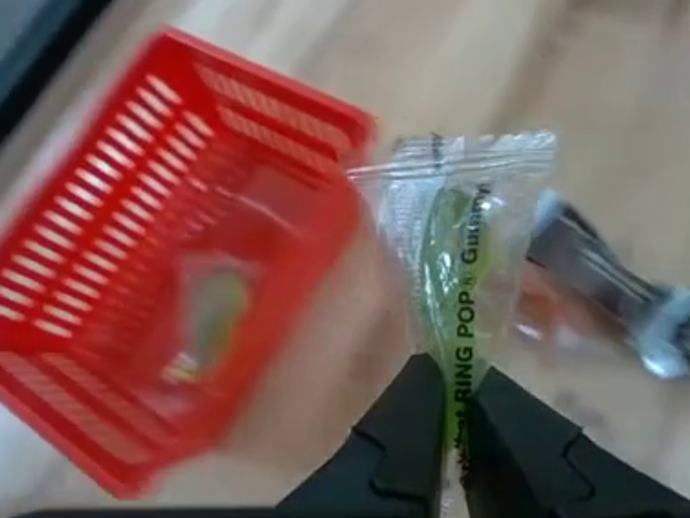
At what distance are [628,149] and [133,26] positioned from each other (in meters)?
0.267

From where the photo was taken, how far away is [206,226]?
277 millimetres

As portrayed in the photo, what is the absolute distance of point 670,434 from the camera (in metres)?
0.201

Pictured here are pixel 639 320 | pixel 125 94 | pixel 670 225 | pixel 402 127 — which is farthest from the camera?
pixel 402 127

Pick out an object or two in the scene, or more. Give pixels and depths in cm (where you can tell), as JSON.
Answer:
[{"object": "green ring-pop sweet", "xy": [457, 236]}, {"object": "red basket", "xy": [79, 311], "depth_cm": 27.3}]

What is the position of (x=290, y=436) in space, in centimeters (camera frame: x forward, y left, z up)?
(23.9, 2.1, -7.1)

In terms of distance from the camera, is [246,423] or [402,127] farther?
[402,127]

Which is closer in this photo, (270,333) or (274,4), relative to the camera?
(270,333)

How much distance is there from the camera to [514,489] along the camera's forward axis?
67 millimetres

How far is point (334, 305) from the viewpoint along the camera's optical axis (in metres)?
0.252

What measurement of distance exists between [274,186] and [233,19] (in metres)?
0.107

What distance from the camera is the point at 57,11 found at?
0.334 meters

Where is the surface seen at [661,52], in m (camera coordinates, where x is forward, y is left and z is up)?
(0.251, -0.139, 0.091)

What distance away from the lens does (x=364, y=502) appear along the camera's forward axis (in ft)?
0.188

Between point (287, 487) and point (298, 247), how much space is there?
9.6cm

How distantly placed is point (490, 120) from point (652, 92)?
0.069m

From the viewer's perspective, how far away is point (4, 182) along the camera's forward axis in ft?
1.064

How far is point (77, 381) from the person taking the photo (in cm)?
24.9
